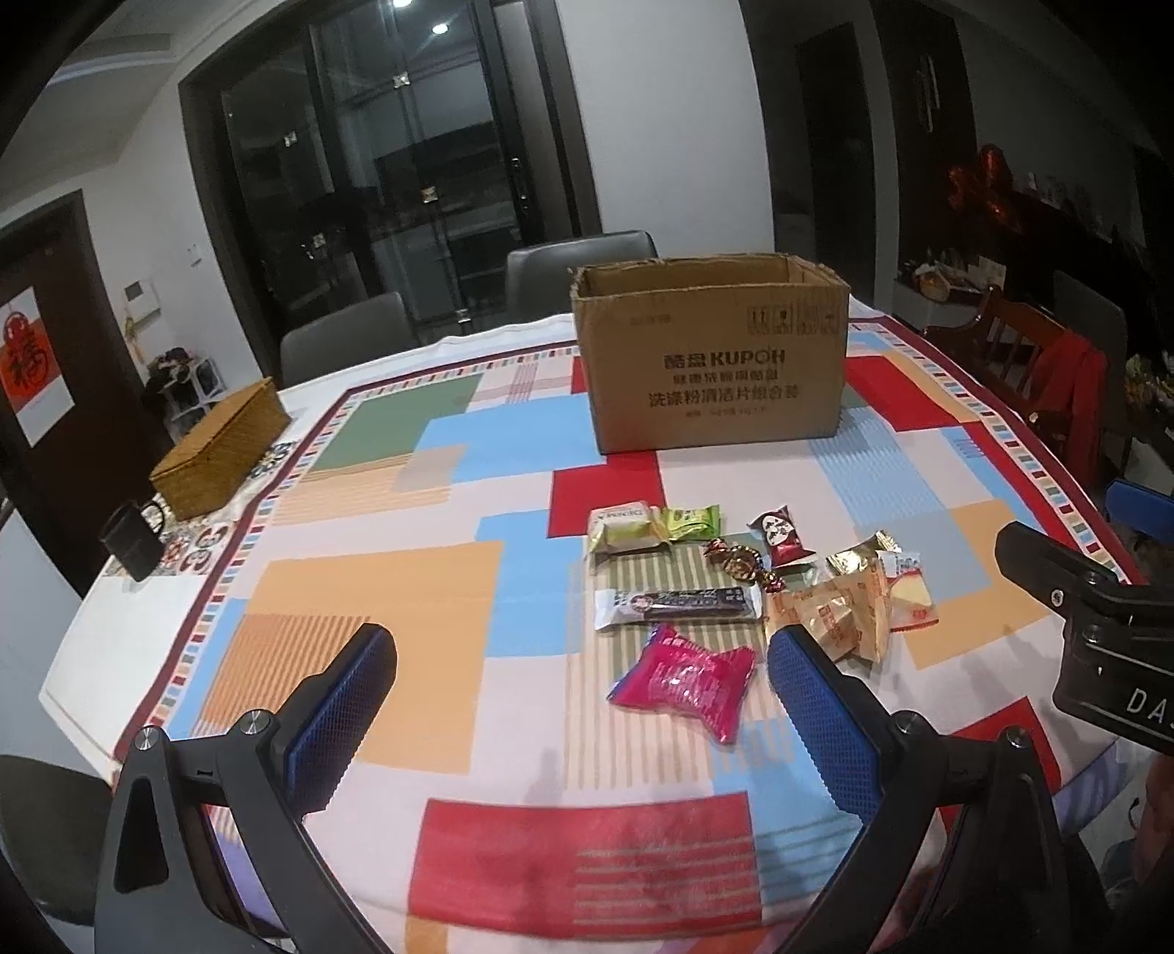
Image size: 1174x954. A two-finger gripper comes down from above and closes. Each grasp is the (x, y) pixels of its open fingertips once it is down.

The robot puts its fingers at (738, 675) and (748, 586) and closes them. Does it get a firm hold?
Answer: No

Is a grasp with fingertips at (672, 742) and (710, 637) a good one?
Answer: Yes

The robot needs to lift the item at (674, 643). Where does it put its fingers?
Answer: [[663, 729], [707, 644]]

